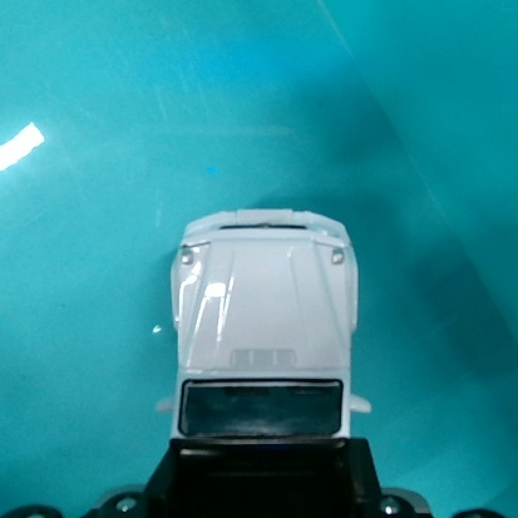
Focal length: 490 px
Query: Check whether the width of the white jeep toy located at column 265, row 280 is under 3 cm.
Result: no
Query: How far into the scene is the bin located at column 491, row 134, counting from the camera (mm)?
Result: The depth is 121 mm.
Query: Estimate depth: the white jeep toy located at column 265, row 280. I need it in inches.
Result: Close to 5.2 in.
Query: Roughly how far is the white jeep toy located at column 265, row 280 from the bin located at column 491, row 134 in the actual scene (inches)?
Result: 2.7 in
